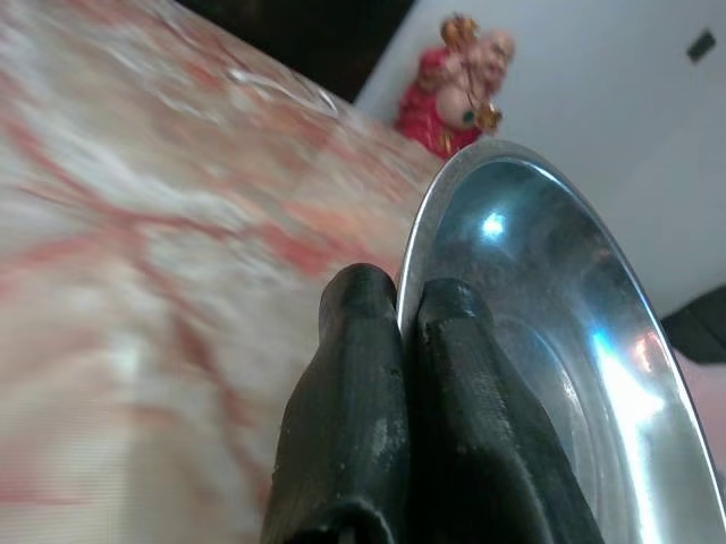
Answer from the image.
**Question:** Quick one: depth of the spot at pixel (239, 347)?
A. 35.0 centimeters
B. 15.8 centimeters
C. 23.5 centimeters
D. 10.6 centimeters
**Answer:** C. 23.5 centimeters

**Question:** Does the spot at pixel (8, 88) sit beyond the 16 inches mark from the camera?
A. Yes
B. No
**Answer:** B. No

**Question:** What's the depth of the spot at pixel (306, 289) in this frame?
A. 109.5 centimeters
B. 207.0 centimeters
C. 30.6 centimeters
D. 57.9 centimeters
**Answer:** C. 30.6 centimeters

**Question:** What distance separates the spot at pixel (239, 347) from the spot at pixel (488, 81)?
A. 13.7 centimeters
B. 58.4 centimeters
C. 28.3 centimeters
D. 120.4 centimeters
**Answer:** D. 120.4 centimeters

